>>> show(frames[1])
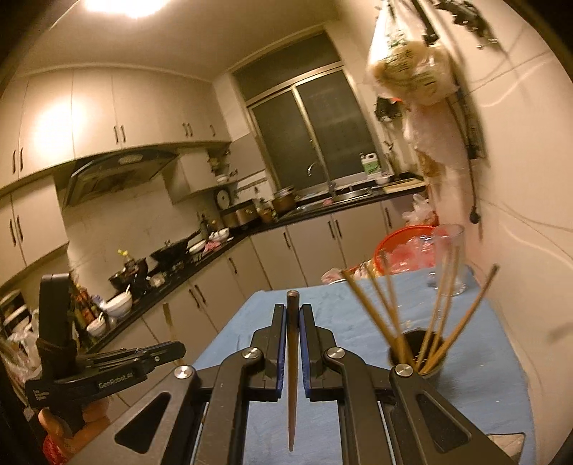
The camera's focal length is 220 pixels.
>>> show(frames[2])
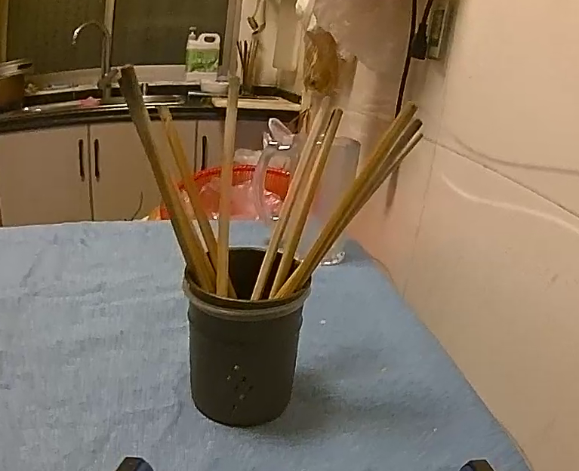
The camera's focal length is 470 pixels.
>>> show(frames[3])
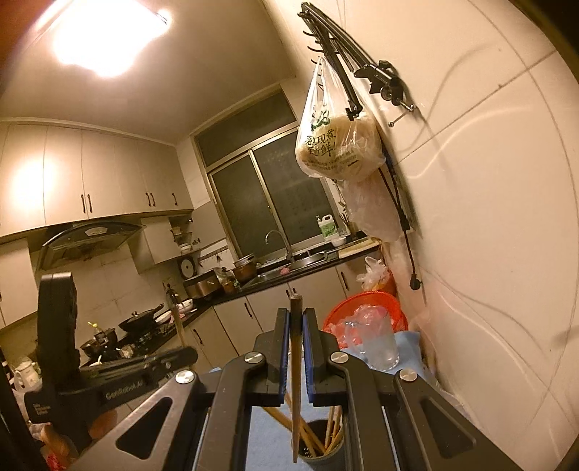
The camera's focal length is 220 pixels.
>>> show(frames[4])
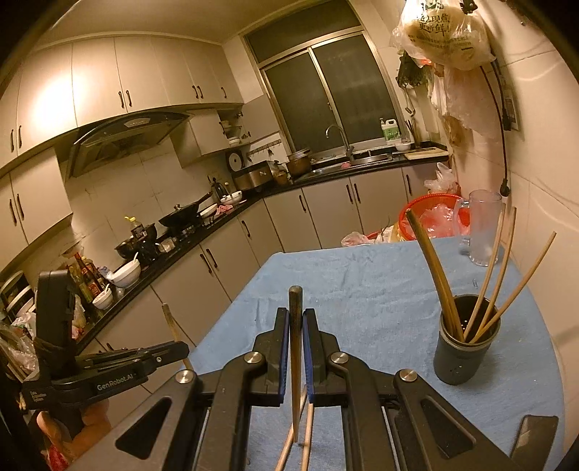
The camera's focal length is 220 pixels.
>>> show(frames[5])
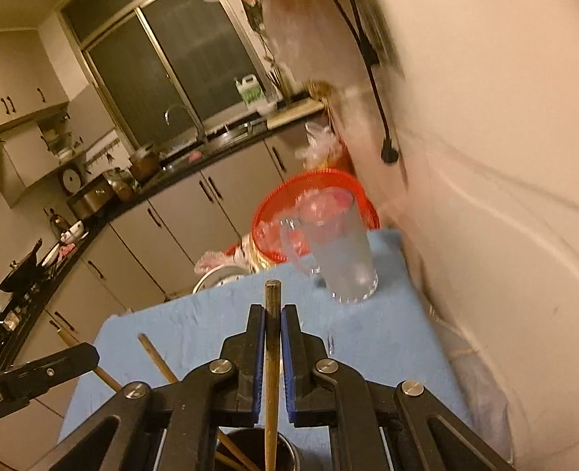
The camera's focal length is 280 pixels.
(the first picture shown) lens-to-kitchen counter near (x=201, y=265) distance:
4.4ft.
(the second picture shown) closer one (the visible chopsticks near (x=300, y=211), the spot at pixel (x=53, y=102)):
The visible chopsticks near (x=300, y=211).
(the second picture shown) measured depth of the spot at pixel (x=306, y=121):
4.6ft.
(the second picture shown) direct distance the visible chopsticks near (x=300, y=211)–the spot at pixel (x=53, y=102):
6.2ft.
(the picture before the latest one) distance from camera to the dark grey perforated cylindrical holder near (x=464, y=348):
0.6ft.
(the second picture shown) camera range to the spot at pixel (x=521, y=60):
1.5ft.
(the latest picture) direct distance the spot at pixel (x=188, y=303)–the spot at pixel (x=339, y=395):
1.7ft.
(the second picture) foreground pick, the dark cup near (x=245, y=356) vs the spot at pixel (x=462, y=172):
The dark cup near (x=245, y=356).
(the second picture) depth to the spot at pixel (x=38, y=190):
4.8ft.
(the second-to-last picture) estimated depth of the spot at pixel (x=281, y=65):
5.2ft.
